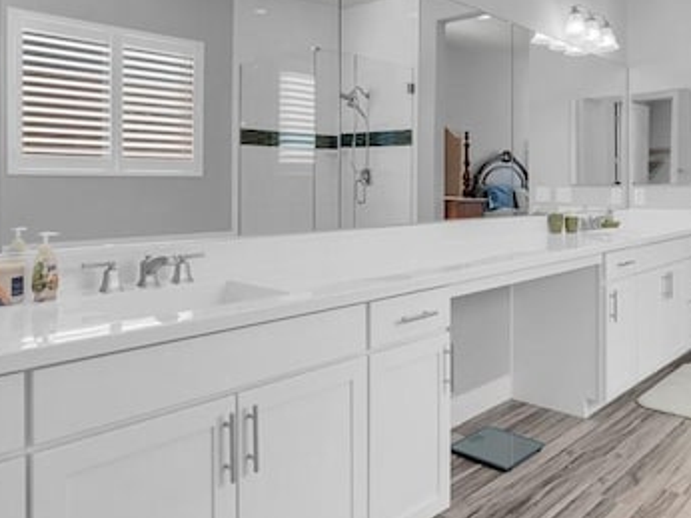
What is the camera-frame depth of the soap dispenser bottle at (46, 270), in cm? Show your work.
Edges: (45, 230), (45, 301)
Real span parallel to the image plane ≈ 16.7 cm
Apparent span = 301 - 230 = 71 px
Focal length ≈ 610 px
Distance = focal length · real span / apparent span = 610 · 16.7 / 71 = 143.5 cm
